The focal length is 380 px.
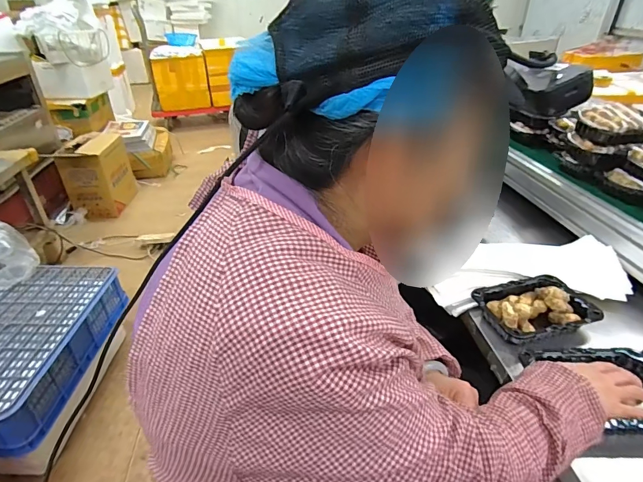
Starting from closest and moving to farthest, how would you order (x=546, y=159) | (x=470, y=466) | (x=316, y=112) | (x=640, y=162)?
(x=316, y=112)
(x=470, y=466)
(x=640, y=162)
(x=546, y=159)

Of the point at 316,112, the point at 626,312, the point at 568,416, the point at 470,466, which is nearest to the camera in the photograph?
the point at 316,112

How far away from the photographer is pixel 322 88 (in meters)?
0.29

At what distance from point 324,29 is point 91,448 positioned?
1.23m

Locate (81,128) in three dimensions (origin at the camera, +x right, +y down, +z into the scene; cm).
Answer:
(-157.7, -73.8, 242.7)

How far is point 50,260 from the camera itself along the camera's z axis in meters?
1.73

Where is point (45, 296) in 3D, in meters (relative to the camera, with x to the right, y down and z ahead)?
(-0.864, 0.172, 1.153)

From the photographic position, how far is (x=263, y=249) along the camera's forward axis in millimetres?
300

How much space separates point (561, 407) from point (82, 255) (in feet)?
6.68

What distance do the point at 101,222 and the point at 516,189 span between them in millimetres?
2049

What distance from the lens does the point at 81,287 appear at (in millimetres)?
1182

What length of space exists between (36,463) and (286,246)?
108.8cm

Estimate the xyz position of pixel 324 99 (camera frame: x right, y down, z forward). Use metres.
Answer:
(0.002, -0.109, 0.292)

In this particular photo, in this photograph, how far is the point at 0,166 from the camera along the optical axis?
137.8cm

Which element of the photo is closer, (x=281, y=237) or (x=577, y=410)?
(x=281, y=237)

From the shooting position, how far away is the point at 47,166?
200.3 cm

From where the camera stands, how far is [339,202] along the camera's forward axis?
1.155 ft

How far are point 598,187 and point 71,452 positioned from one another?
1.52m

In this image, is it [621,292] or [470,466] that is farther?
[621,292]

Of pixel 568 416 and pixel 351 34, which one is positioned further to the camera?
pixel 568 416

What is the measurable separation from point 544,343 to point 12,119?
91.31 inches

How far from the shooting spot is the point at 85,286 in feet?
3.88

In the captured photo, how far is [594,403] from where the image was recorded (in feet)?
1.52
